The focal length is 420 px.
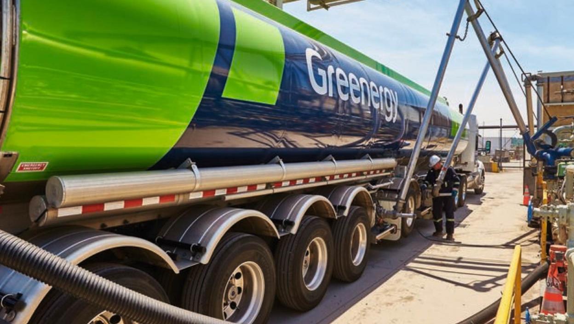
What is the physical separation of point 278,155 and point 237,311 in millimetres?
1541

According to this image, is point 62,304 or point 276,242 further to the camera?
point 276,242

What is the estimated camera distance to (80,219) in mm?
2590

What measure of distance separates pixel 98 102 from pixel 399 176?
6217mm

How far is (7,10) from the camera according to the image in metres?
1.90

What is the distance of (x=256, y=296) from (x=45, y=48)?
8.36ft

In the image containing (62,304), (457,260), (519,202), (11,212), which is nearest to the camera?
(62,304)

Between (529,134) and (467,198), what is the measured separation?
24.2 ft

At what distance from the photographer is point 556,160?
6.89m

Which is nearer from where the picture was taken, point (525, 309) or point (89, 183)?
point (89, 183)

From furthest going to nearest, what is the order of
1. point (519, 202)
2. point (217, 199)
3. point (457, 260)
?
point (519, 202)
point (457, 260)
point (217, 199)

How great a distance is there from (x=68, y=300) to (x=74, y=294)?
1.73ft

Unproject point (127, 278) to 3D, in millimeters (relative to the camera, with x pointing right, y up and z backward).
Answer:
(-933, -678, -2430)

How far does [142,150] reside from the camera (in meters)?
2.76

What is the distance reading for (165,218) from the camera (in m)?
3.44

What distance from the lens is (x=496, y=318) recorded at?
6.85 feet

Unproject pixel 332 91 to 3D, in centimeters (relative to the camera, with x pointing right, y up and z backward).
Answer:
(51, 80, -472)

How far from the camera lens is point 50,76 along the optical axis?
211 cm

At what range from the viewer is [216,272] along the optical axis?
317 centimetres

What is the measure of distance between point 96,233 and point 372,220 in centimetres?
438

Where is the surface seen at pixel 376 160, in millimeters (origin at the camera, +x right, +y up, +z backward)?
(1383, 25, -6438)

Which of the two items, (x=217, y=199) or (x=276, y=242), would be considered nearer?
(x=217, y=199)

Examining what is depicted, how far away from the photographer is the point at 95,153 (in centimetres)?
249
